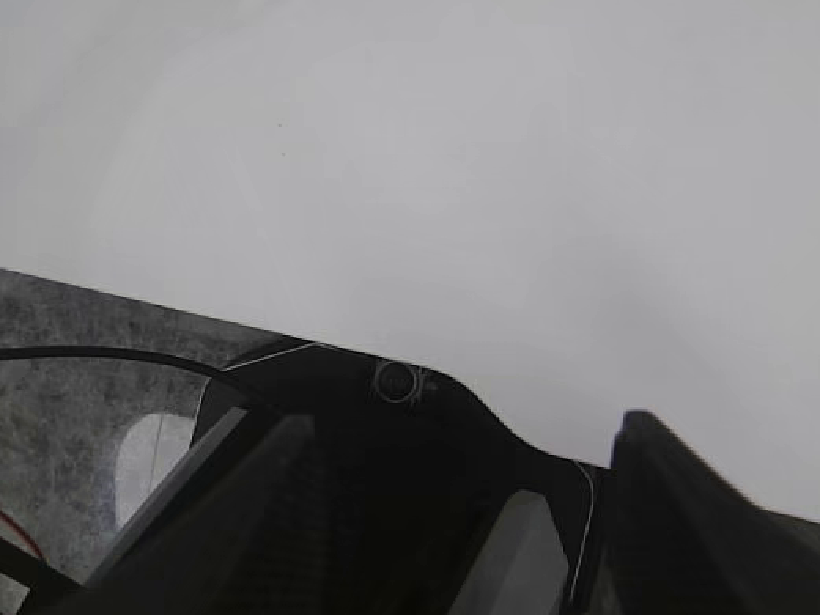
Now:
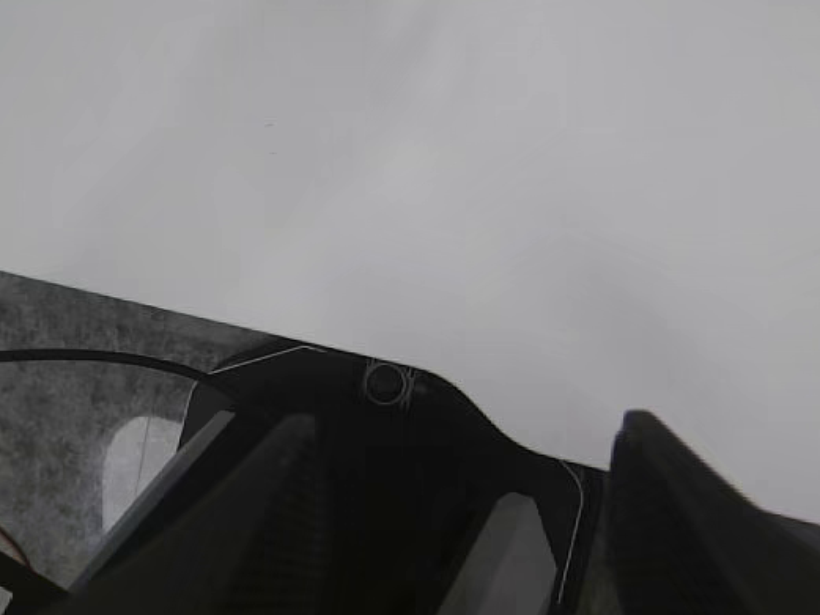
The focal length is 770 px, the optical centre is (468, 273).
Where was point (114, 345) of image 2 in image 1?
[126, 342]
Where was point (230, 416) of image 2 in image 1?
[242, 413]
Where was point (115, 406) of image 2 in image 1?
[128, 404]
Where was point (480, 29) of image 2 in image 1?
[487, 27]
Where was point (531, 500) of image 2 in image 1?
[542, 498]
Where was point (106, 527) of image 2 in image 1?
[119, 524]
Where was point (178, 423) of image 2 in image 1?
[191, 420]
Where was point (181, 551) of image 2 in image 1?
on the gripper
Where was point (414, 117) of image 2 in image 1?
[421, 116]
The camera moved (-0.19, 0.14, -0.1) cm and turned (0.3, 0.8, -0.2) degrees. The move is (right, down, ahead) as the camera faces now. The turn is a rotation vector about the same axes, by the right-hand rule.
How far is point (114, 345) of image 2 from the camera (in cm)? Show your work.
Match in image 1: (126, 342)
Lens distortion: small
Corrected for the turn = (126, 342) rotated by (-0.3, -0.8, 0.2) degrees = (113, 345)
Disparity in x = 113 - 114 = -1 px, too small to triangulate
Depth by eye: about 124.0 cm
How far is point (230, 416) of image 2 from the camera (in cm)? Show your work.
Match in image 1: (242, 413)
Lens distortion: small
Corrected for the turn = (242, 413) rotated by (-0.3, -0.8, 0.2) degrees = (230, 417)
Disparity in y = 417 - 416 = 1 px, too small to triangulate
Depth by eye: about 88.4 cm
